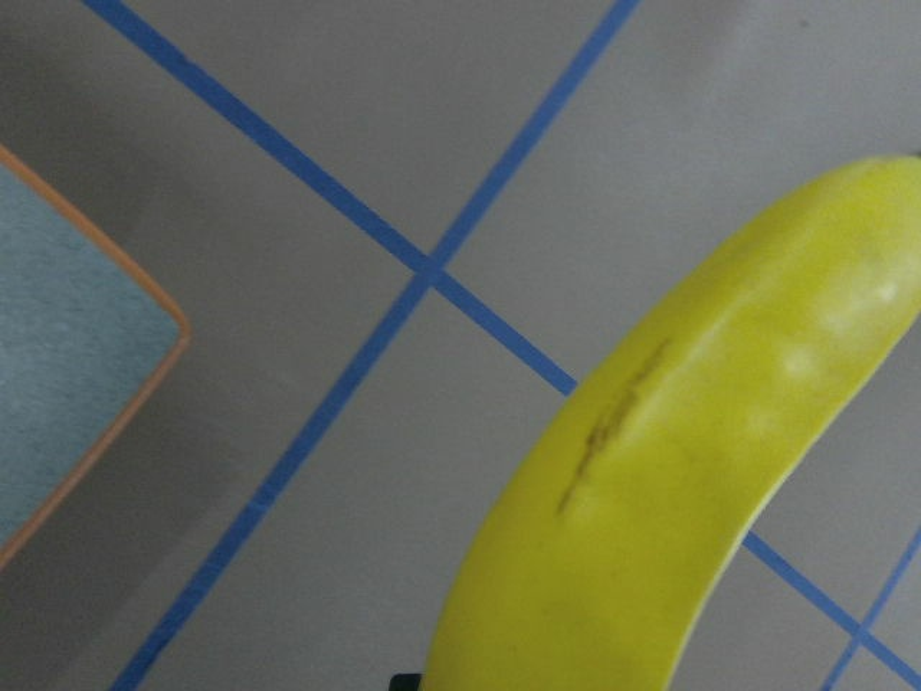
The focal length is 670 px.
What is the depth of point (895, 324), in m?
0.123
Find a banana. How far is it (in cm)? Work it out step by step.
Position in the image: (596, 560)
Opposite edges: (593, 372), (773, 493)
Apparent span = √((773 − 593)² + (493 − 372)²) = 217 px
Real span ≈ 3.8 cm
Depth = focal length × real span ÷ apparent span = 670 × 3.8 ÷ 217 = 11.7 cm
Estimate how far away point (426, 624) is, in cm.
35.5
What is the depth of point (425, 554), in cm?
34.8
